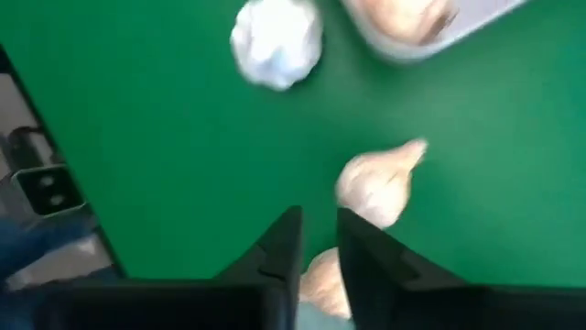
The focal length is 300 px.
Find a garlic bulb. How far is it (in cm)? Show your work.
Location: (373, 187)
Opposite edges: (353, 159), (409, 187)
Size in pixels = sqrt((409 - 353)^2 + (187 - 159)^2) = 63 px
Actual size: about 3.7 cm
Depth = focal length * actual size / size in pixels = 300 * 3.7 / 63 = 17.6 cm
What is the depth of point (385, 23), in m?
0.159
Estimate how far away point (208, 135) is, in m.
0.235
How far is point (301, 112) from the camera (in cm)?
21.5
